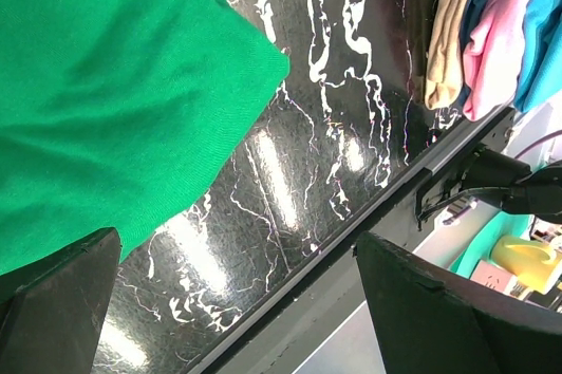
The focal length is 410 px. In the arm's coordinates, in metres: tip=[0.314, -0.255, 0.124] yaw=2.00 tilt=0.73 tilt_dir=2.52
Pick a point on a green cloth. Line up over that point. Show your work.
Green cloth: at (85, 87)
Spot straight below the gripper: (156, 169)
Offset right in the picture ~ -0.023 m
Offset up in the picture ~ 0.040 m
Picture right, in the arm's axes = (cos(yaw), sin(yaw)) = (cos(2.00), sin(2.00)) = (-0.416, 0.909)
Picture up, in the arm's axes = (-sin(yaw), cos(yaw)) = (-0.909, -0.416)
Move = offset right * picture right + offset up * picture up = -0.023 * (-0.416, 0.909) + 0.040 * (-0.909, -0.416) = (-0.027, -0.038) m
Target = tip + move = (0.314, -0.255) + (-0.027, -0.038) = (0.287, -0.293) m
Length of the move = sqrt((-0.027)**2 + (-0.038)**2) = 0.047 m
Lined up before the move (within 0.02 m)? 0.047 >= 0.02, so no
